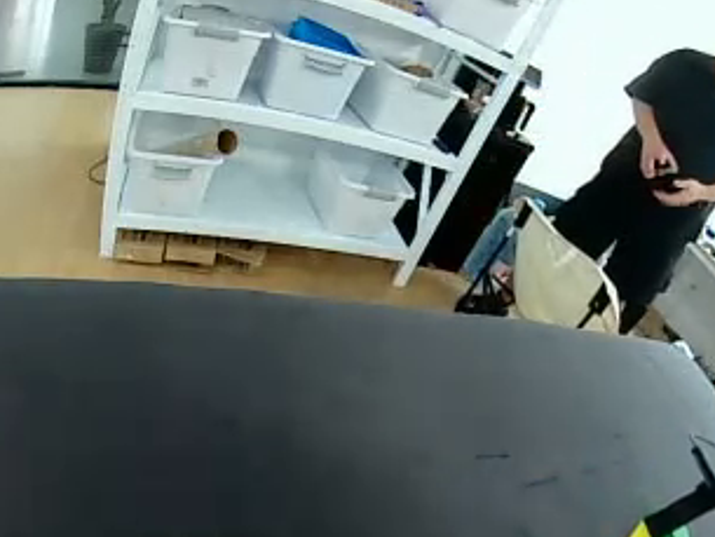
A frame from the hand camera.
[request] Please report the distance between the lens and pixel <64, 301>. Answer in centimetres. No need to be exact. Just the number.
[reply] 35
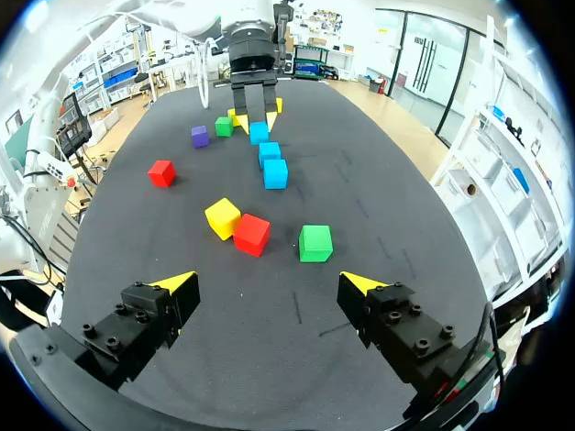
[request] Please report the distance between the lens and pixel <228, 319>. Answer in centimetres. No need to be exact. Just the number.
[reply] 16
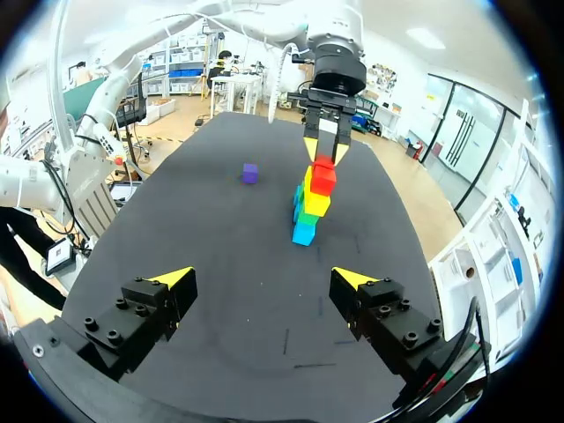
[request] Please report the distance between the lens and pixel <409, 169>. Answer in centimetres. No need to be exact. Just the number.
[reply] 271
